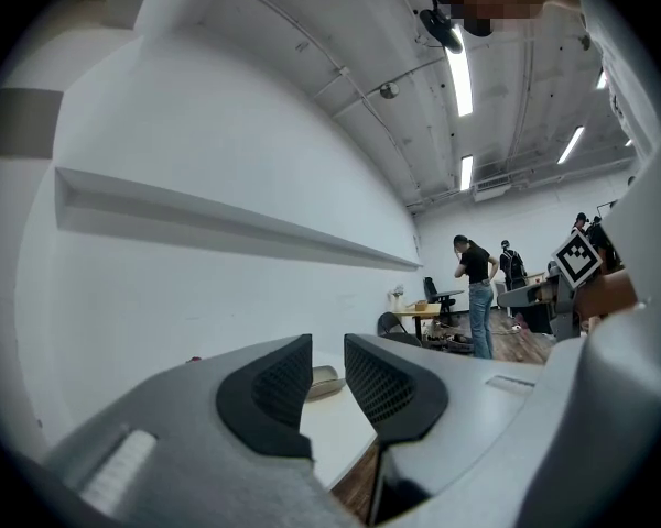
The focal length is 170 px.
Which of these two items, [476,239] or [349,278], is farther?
[476,239]

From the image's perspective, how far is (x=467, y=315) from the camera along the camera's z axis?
138.67 inches

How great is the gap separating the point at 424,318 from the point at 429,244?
2535mm

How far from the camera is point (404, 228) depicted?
328.9 cm

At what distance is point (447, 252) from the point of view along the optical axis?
4.22m

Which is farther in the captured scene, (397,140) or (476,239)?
(476,239)

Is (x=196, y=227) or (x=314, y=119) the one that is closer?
(x=196, y=227)

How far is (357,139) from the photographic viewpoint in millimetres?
2010

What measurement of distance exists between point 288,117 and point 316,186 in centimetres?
61.9

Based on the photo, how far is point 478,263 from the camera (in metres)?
1.52

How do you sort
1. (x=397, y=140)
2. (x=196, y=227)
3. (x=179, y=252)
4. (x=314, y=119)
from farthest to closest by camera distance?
(x=397, y=140), (x=314, y=119), (x=196, y=227), (x=179, y=252)

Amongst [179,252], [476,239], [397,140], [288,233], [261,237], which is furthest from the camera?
[476,239]

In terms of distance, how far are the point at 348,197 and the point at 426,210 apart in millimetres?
4424

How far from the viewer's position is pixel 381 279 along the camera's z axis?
208.9 centimetres

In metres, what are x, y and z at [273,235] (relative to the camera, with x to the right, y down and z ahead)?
(-0.330, -0.162, 0.924)

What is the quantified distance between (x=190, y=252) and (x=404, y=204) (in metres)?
4.61

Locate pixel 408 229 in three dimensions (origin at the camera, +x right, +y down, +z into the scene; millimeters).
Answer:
(1794, -789, 3565)

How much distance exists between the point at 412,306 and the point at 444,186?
3497mm

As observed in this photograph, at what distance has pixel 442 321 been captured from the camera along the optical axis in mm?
3327

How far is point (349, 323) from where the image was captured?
1370 mm

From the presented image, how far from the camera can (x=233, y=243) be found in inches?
28.57

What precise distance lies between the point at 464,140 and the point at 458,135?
0.694 feet

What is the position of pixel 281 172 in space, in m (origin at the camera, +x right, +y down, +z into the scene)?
(-0.279, -0.519, 0.838)
